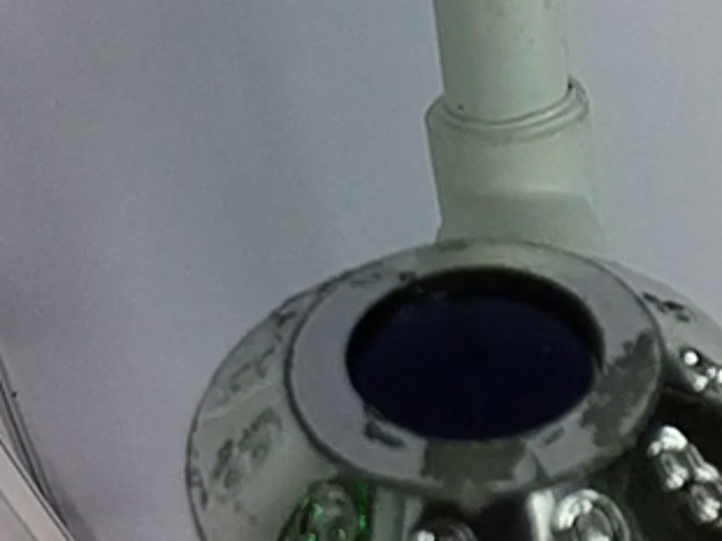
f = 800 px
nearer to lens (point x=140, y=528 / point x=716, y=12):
point x=716, y=12
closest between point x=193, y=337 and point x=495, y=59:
point x=495, y=59
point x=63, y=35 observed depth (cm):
53
